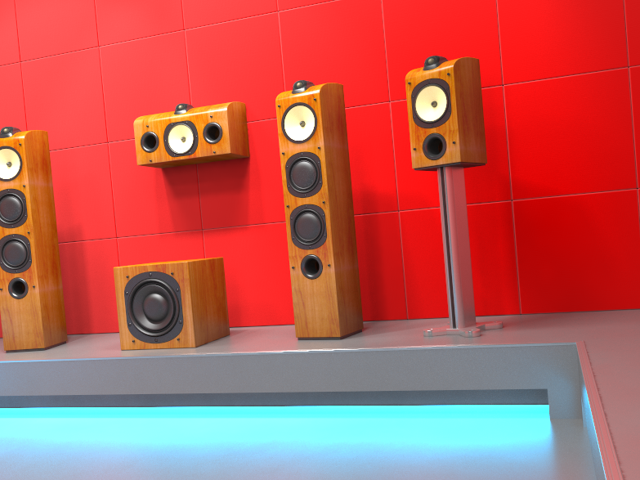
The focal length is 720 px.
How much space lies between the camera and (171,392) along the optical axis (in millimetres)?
2822

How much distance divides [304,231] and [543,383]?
108 cm

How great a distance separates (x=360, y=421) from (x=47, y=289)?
1.70 meters

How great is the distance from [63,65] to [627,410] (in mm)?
3327

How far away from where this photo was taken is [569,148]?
3.11 m

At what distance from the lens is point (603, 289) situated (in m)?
3.08

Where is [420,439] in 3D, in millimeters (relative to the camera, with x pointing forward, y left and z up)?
(2282, -317, -630)

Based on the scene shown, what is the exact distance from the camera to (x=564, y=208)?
3121 mm

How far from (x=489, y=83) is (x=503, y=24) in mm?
254

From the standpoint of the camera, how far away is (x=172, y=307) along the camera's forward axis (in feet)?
9.86

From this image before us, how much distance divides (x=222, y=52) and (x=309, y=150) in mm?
983

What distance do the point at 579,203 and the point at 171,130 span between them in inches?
73.3

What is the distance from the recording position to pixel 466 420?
8.07ft

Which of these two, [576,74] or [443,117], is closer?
[443,117]

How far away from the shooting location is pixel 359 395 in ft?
9.20

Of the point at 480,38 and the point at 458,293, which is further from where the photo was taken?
the point at 480,38

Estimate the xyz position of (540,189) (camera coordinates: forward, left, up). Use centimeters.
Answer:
(315, -95, 22)

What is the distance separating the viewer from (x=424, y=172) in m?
3.29

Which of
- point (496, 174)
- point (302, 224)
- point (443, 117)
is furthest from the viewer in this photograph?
point (496, 174)

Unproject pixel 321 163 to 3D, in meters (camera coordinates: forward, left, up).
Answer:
(2.87, -0.01, 0.30)

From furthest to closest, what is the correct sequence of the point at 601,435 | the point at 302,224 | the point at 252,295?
the point at 252,295 > the point at 302,224 > the point at 601,435

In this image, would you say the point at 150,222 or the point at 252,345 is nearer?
the point at 252,345

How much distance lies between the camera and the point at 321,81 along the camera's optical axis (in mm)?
3424
